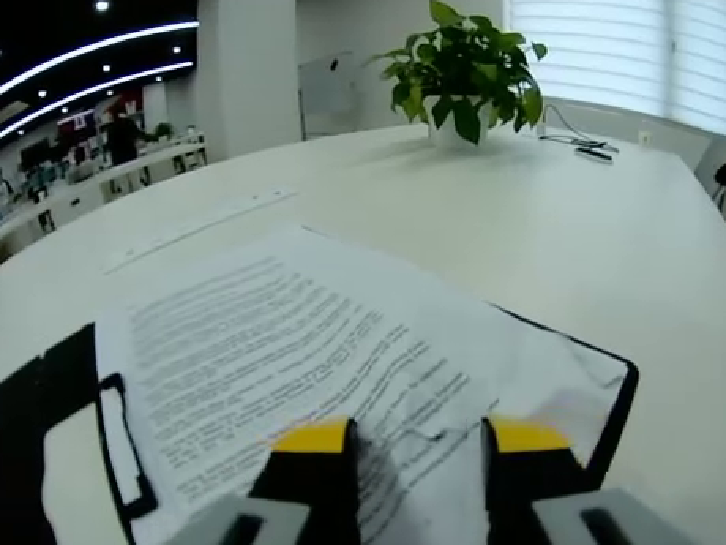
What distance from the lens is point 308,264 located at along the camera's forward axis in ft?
0.799

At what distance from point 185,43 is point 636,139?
6.960 m

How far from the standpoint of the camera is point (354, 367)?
150 mm

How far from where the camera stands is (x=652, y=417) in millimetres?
99

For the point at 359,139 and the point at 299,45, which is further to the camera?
the point at 299,45

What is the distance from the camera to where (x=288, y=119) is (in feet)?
8.801

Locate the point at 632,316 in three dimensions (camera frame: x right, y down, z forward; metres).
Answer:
(0.171, 0.030, 0.161)

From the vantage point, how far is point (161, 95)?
5.048 metres

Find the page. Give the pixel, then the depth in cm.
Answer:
(384, 365), 14.8 cm

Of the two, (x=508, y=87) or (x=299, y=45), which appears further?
(x=299, y=45)

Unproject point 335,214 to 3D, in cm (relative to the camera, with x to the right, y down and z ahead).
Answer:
(-3.2, -6.5, 36.6)

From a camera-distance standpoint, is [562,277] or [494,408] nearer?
[494,408]

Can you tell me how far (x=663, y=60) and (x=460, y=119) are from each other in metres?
1.905

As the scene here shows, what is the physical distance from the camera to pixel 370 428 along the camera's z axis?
119 millimetres

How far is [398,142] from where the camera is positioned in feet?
2.780

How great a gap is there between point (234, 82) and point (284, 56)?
53.0 centimetres

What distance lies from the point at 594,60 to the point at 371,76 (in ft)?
6.431

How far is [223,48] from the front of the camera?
6.545 ft
